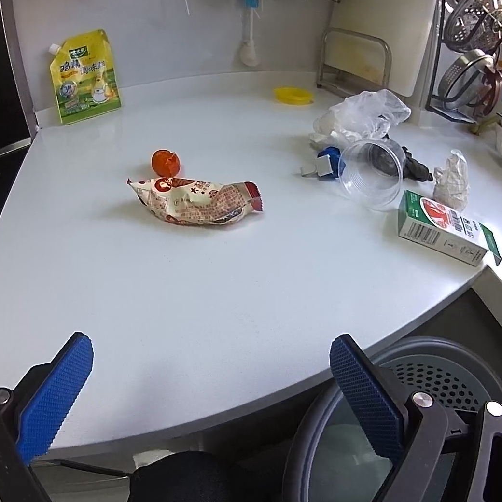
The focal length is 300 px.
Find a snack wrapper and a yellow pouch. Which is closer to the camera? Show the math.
Snack wrapper: pixel (198, 207), depth ~ 25.2 cm
Yellow pouch: pixel (84, 77), depth ~ 45.9 cm
Depths: 25.2 < 45.9
Closer: snack wrapper
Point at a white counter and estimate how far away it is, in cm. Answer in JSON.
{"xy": [193, 287], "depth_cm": 21.3}
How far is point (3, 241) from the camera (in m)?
0.256
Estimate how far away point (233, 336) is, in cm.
18.4
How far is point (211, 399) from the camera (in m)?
0.155
